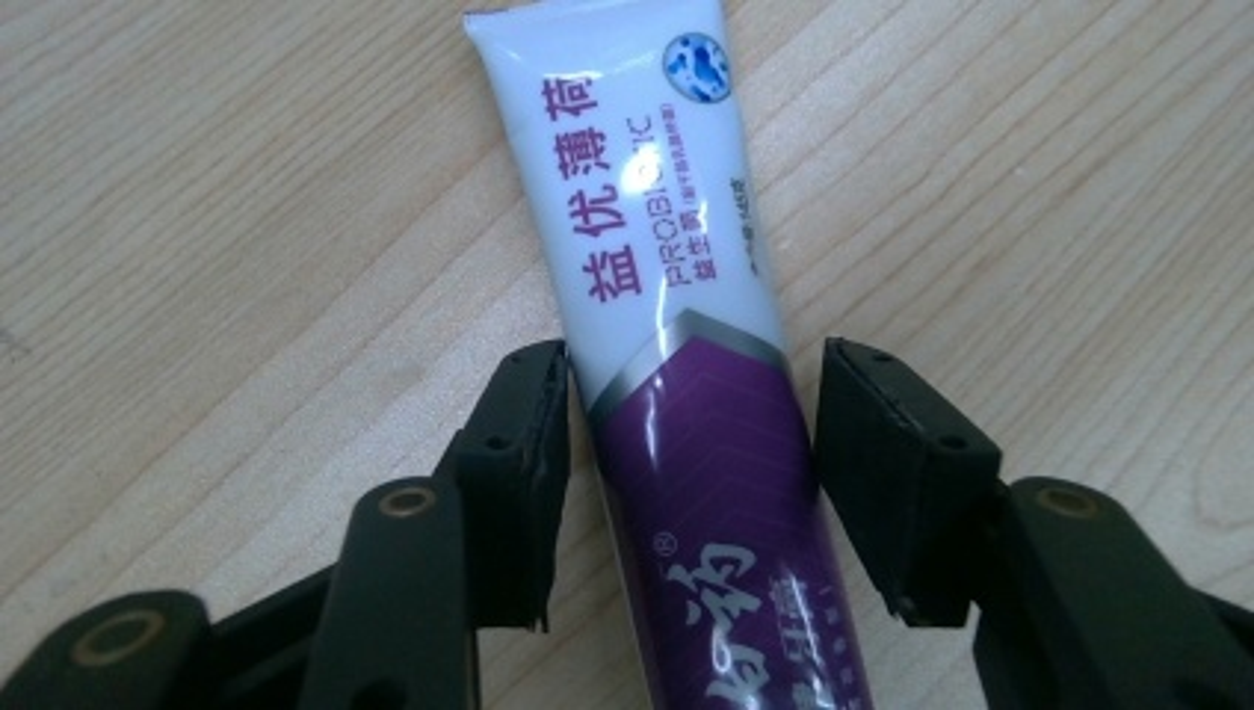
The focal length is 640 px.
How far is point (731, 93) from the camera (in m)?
0.11
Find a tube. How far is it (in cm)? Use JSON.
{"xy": [607, 66], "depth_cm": 10.6}
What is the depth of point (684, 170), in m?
0.10
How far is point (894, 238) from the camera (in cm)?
11.5
